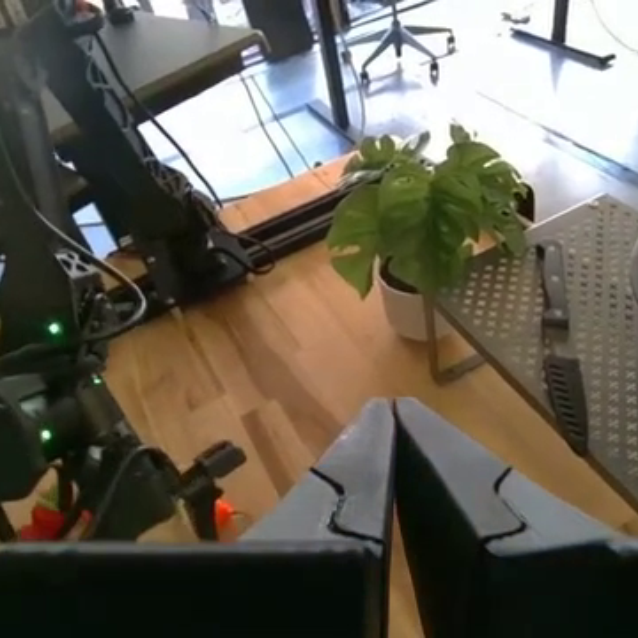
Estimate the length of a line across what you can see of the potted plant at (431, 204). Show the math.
Real size ≈ 17.0 cm
Edge pixels: (352, 284), (489, 147)
Size in pixels = sqrt((489 - 352)^2 + (284 - 147)^2) = 194 px
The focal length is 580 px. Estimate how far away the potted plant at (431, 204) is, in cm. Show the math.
Depth = focal length * real size / size in pixels = 580 * 17.0 / 194 = 50.8 cm
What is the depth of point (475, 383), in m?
0.587
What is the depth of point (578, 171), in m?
2.292
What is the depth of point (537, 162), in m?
2.388
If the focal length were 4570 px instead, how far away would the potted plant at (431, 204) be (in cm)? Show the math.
Depth = focal length * real size / size in pixels = 4570 * 17.0 / 194 = 400.5 cm
